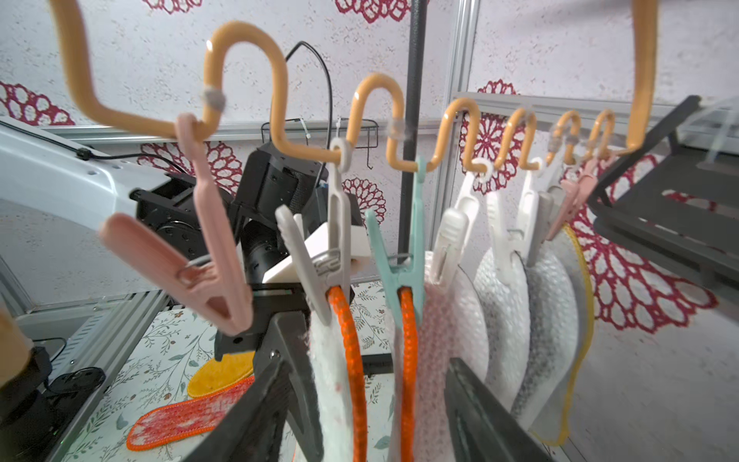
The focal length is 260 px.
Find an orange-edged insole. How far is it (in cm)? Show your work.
Position in the image: (191, 417)
Edge pixels: (186, 400), (197, 433)
Span in pixels = sqrt((197 - 186)^2 + (433 - 400)^2) = 35 px
True span: about 5.7 cm
Depth = focal length * true span / span in pixels = 260 * 5.7 / 35 = 42.3 cm
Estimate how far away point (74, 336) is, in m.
0.545
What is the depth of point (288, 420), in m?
0.170
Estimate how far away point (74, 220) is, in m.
0.216
